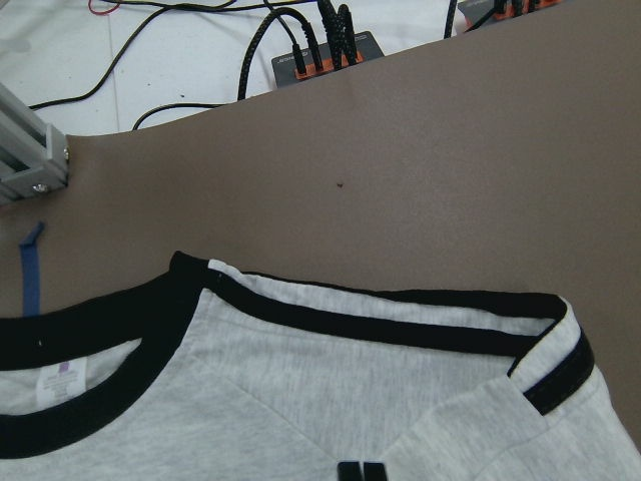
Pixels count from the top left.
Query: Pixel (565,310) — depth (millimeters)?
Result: Pixel (565,310) sits about 212 mm away.
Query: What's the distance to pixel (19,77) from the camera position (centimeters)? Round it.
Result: 47 cm, roughly.
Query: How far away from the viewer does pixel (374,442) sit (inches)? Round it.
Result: Roughly 8 in.
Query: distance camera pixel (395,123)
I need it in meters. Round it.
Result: Approximately 0.28 m.
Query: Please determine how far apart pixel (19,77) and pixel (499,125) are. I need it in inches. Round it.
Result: The distance is about 19 in.
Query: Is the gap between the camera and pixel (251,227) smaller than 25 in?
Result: Yes.
